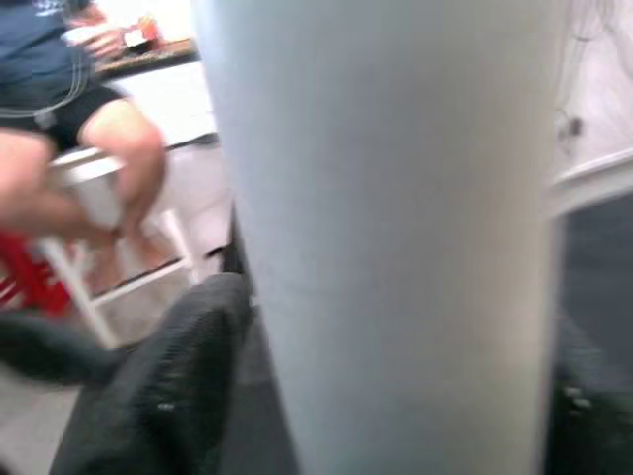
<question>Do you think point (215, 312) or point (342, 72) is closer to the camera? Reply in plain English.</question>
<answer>Between point (215, 312) and point (342, 72), the one that comes first in depth is point (342, 72).</answer>
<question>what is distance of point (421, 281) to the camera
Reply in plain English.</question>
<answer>From where the picture was taken, point (421, 281) is about 5.6 centimetres away.</answer>
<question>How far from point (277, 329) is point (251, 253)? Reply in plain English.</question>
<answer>A straight line from point (251, 253) to point (277, 329) would be 1.3 centimetres long.</answer>
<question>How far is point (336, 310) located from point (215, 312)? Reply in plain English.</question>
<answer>Measured in 3D, the distance from point (336, 310) to point (215, 312) is 2.8 centimetres.</answer>
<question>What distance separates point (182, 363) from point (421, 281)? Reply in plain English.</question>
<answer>The 3D distance between point (182, 363) and point (421, 281) comes to 4.0 centimetres.</answer>
